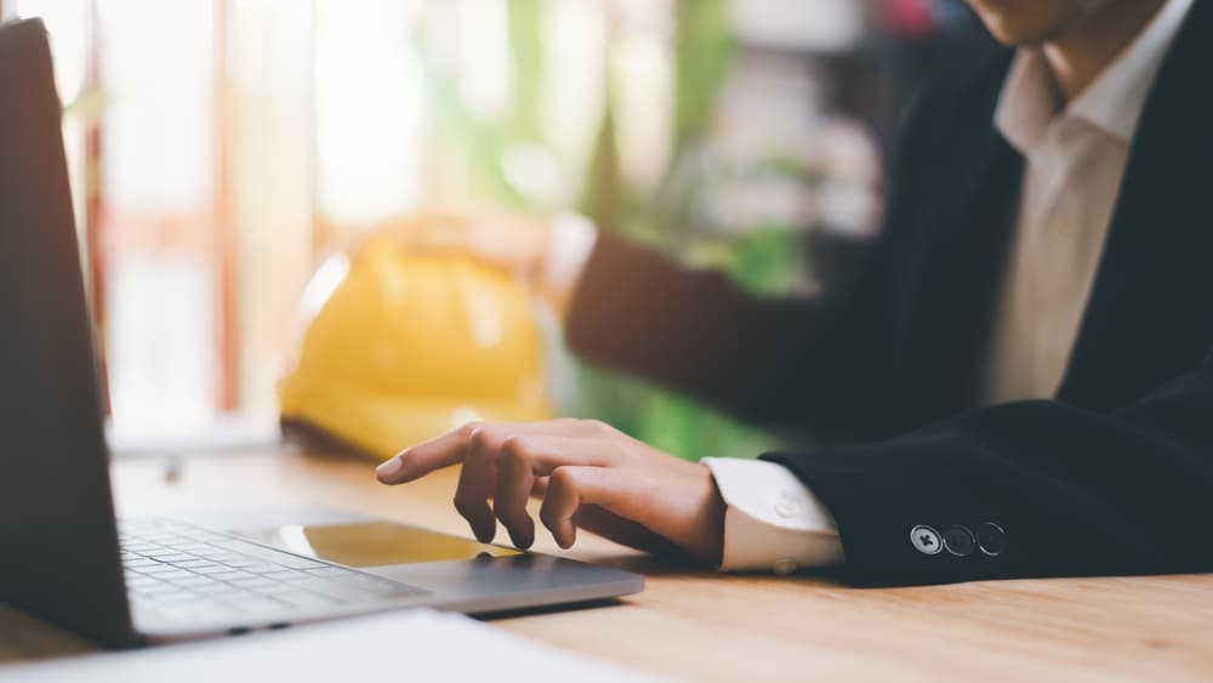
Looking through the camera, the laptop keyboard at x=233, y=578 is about eighty-two centimetres away.
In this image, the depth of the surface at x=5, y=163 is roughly seventy-five centimetres.
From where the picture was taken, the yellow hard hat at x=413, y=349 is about one hundred fifty centimetres away.
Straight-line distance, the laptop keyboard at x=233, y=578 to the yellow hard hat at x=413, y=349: sixty-nine centimetres.
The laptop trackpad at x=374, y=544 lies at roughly ninety-four centimetres from the camera.
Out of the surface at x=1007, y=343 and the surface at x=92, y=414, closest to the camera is the surface at x=92, y=414.
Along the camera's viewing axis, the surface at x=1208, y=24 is one hundred twenty-eight centimetres out.
